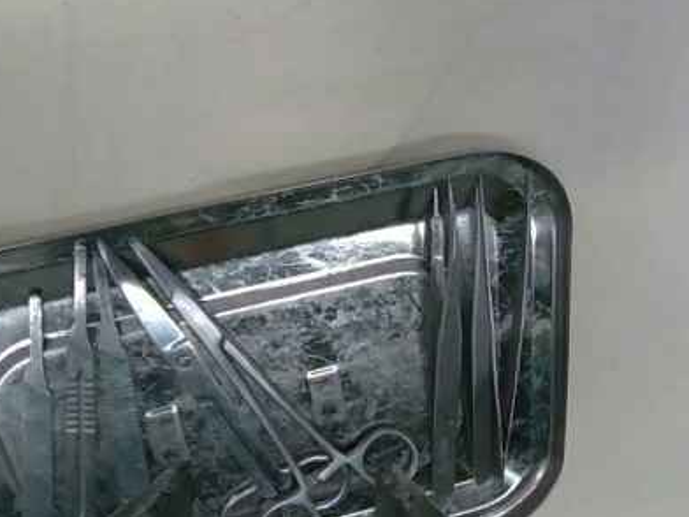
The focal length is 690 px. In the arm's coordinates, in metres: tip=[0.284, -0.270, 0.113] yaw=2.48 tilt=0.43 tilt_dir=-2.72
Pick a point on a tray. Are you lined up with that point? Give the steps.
Tray: pixel (313, 273)
Going straight down, the gripper lands at: (235, 311)
Gap right in the picture: about 0.026 m
Gap up in the picture: about 0.012 m
Picture right, in the arm's axes = (cos(yaw), sin(yaw)) = (cos(2.48), sin(2.48)) = (-0.789, 0.614)
Picture up, in the arm's axes = (-sin(yaw), cos(yaw)) = (-0.614, -0.789)
Move = gap right * picture right + gap up * picture up = 0.026 * (-0.789, 0.614) + 0.012 * (-0.614, -0.789) = (-0.028, 0.006) m
Goal = tip + move = (0.284, -0.270) + (-0.028, 0.006) = (0.256, -0.264) m
Distance to move = sqrt((-0.028)^2 + 0.006^2) = 0.029 m
Lined up (within 0.02 m)? 0.029 >= 0.02, so no
